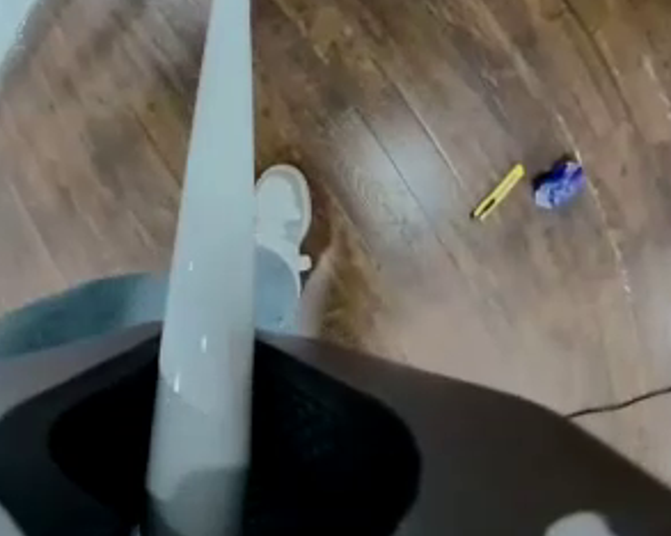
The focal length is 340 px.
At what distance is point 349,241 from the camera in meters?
0.577

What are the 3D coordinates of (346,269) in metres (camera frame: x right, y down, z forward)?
(0.019, 0.002, 0.600)

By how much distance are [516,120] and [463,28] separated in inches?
5.71

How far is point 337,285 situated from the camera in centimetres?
61.8

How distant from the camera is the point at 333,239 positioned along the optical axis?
1.900 ft

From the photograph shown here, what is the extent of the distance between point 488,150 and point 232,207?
47.9 centimetres

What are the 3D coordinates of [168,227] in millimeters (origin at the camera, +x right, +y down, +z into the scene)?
(-321, -66, 621)

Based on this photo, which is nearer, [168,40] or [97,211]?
[168,40]

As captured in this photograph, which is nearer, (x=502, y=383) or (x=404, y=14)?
(x=404, y=14)

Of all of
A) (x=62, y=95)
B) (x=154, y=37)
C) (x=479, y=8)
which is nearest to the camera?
(x=479, y=8)

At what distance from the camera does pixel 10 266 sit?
2.661ft

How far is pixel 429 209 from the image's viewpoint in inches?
21.05

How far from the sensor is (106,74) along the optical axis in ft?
1.588

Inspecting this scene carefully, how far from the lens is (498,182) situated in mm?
503

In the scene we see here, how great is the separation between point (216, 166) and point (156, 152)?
0.557 meters

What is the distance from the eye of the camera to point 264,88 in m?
0.474

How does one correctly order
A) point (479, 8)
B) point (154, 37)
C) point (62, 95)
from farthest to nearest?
point (62, 95)
point (154, 37)
point (479, 8)

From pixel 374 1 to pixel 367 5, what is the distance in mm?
12

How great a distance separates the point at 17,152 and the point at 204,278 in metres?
0.960

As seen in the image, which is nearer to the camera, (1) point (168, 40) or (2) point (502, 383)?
(1) point (168, 40)

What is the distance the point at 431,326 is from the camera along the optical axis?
0.630 metres

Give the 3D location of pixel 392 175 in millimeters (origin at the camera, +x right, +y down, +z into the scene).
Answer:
(89, -133, 517)

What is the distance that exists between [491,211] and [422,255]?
121mm
